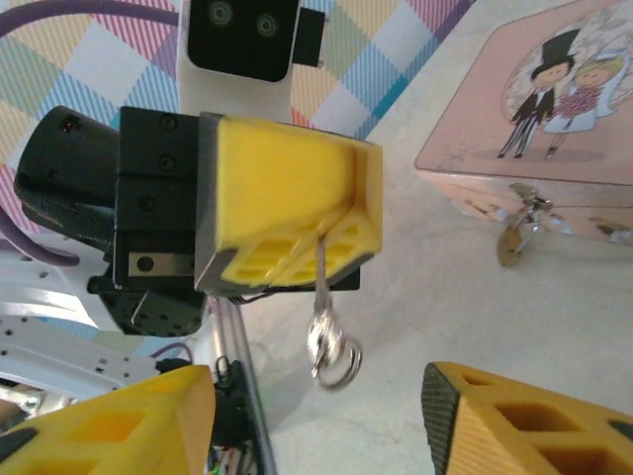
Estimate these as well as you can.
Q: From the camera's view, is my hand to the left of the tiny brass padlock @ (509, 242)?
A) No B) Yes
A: B
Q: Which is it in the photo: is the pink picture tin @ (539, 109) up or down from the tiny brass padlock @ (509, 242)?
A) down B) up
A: B
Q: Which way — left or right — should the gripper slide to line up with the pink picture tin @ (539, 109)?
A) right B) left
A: A
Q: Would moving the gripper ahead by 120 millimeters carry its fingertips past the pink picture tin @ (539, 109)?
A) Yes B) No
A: B
